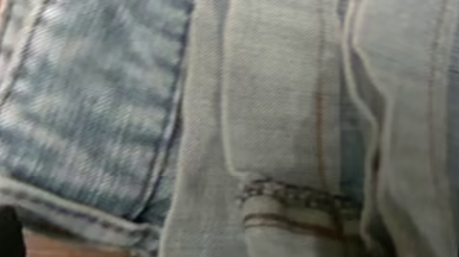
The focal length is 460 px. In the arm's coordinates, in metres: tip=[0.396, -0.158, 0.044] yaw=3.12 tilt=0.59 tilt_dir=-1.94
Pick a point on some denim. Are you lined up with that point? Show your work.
Denim: pixel (69, 145)
Spot straight below the gripper: (217, 204)
Offset right in the image ≈ -0.039 m
Offset up in the image ≈ 0.015 m
Image right, in the arm's axes = (cos(yaw), sin(yaw)) = (cos(3.12), sin(3.12)) = (-1.000, 0.022)
Image up, in the arm's axes = (-sin(yaw), cos(yaw)) = (-0.022, -1.000)
Move = offset right × image right + offset up × image up = -0.039 × (-1.000, 0.022) + 0.015 × (-0.022, -1.000) = (0.039, -0.016) m
New position = tip + move = (0.396, -0.158) + (0.039, -0.016) = (0.435, -0.174) m
Length of the move = √(0.039² + (-0.016)²) = 0.042 m
Lined up (within 0.02 m)? 0.042 ≥ 0.02, so no
